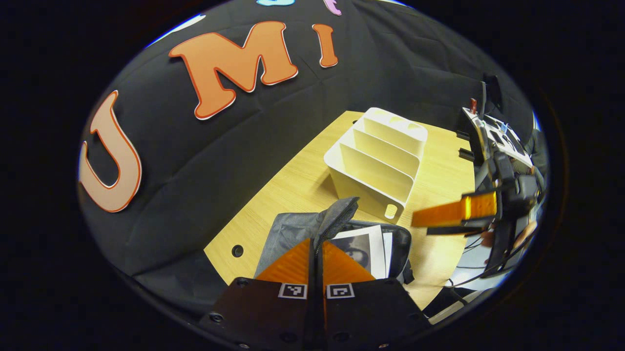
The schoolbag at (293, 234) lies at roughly 440mm from the camera.
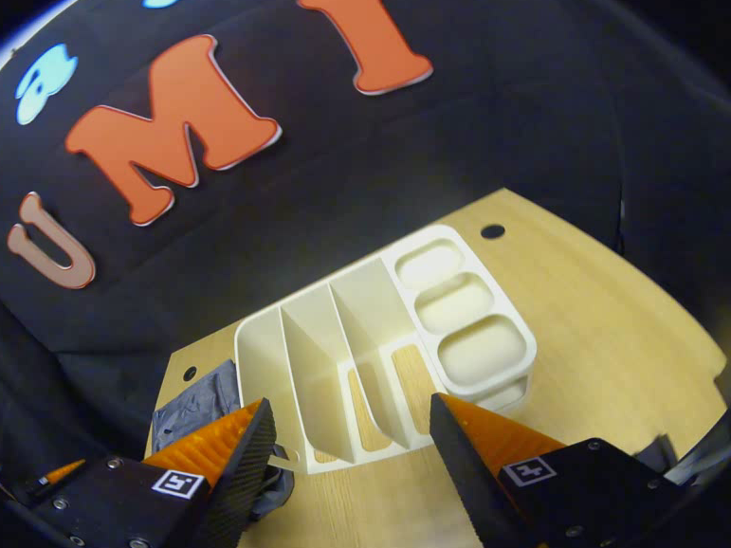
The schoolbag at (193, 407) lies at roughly 549mm from the camera.
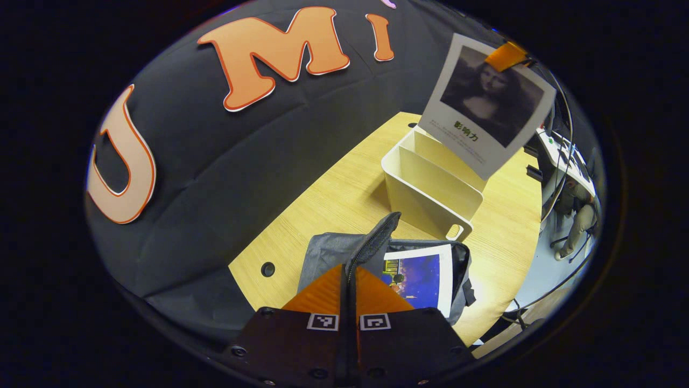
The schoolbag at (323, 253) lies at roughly 424mm from the camera.
